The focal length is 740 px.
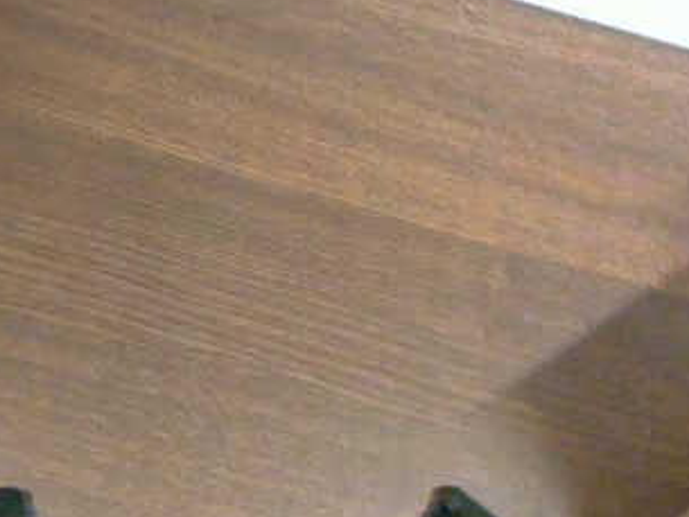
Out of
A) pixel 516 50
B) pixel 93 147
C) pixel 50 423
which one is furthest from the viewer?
pixel 516 50

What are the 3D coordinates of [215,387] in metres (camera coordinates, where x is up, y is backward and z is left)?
(-0.070, -0.391, 0.070)

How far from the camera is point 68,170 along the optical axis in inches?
15.38

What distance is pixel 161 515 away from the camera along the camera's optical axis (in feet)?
1.233

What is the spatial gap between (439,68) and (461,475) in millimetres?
231

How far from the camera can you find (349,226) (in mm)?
418

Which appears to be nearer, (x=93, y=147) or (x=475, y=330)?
(x=93, y=147)

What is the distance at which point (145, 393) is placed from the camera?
383mm

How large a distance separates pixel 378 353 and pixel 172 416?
0.117 metres

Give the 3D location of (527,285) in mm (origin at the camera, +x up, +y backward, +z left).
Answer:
(-15, -434, -101)

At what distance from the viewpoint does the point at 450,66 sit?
44.4 centimetres

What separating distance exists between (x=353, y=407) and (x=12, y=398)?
18.4cm

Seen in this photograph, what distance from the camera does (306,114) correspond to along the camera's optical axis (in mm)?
422

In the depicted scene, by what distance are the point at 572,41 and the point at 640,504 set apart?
10.57 inches

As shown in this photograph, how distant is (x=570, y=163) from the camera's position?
0.450 m

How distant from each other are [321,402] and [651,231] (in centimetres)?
21.7

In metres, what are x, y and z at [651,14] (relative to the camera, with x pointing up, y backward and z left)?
(0.140, -0.450, -0.174)

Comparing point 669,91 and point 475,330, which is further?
point 669,91

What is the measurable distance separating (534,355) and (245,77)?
22.6 centimetres

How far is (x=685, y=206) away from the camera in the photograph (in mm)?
460

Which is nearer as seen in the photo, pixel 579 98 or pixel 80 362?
pixel 80 362

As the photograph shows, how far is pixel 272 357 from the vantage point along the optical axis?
399mm

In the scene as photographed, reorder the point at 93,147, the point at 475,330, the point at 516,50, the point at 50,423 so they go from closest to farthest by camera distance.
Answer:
the point at 50,423, the point at 93,147, the point at 475,330, the point at 516,50
